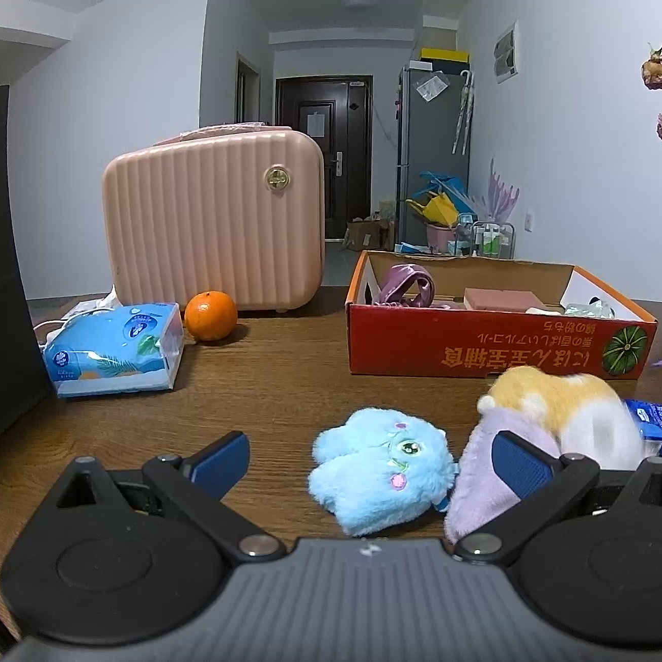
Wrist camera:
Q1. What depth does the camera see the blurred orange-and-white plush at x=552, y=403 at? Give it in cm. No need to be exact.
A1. ~24 cm

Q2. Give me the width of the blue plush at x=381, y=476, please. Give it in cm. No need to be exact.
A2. ~9 cm

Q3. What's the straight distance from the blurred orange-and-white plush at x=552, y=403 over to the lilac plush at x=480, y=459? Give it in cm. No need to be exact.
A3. ~8 cm

